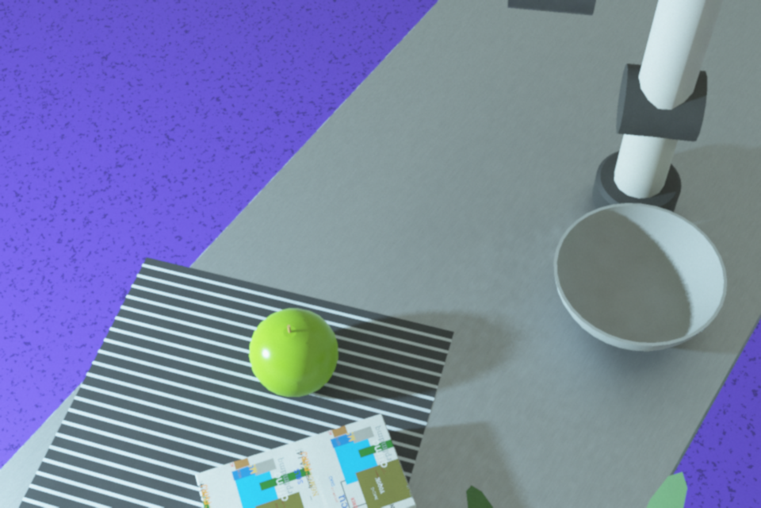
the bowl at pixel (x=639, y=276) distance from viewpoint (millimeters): 1031
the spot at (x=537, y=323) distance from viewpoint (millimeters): 1009
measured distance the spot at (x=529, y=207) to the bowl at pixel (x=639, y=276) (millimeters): 134
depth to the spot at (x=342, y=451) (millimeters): 899
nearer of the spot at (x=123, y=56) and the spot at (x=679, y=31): spot at (x=679, y=31)
